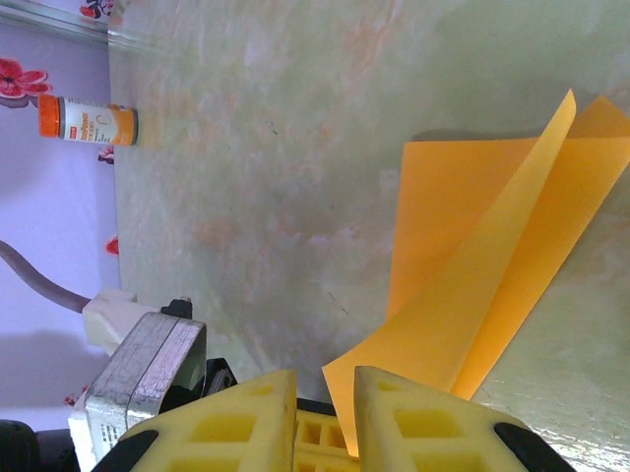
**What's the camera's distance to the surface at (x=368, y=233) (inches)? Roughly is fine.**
7 in

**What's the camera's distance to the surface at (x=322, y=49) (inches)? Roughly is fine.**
8 in

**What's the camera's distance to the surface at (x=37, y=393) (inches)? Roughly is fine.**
24 in

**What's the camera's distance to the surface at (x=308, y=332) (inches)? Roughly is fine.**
9 in

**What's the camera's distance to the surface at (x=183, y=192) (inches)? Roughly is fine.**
15 in

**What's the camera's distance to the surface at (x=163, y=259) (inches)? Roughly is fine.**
17 in

